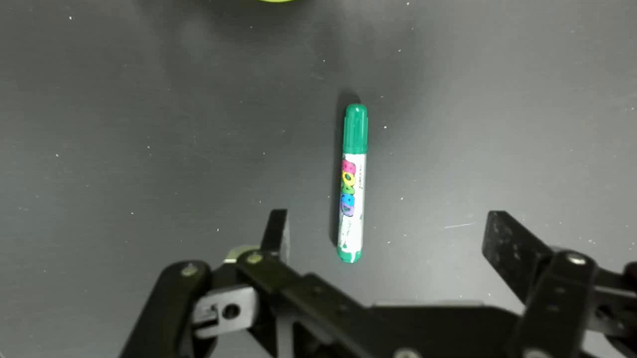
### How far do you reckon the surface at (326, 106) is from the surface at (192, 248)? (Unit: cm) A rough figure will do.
Roughly 15 cm in a straight line.

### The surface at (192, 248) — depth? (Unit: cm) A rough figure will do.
Its depth is about 29 cm.

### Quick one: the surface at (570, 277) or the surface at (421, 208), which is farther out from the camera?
The surface at (421, 208) is further away.

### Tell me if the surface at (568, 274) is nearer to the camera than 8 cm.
No

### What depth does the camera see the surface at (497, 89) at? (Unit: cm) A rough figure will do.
It's 26 cm away.

